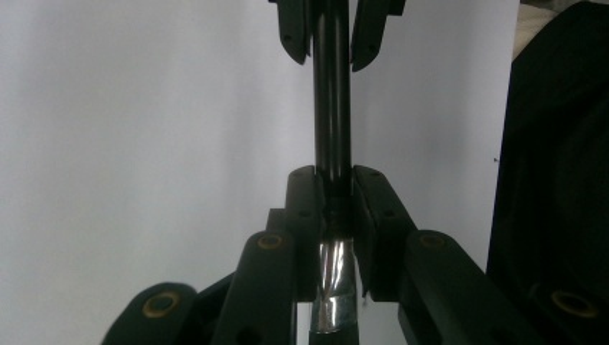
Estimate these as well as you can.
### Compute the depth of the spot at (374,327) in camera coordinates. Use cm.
Approx. 15.7 cm.

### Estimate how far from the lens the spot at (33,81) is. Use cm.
Approx. 16.3 cm.

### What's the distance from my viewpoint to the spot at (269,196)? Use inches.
Approx. 6.4 in.

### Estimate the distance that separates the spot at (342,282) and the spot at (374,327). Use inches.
Approx. 3.4 in.

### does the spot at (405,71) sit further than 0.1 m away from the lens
Yes.

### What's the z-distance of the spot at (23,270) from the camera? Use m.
Approx. 0.153 m.

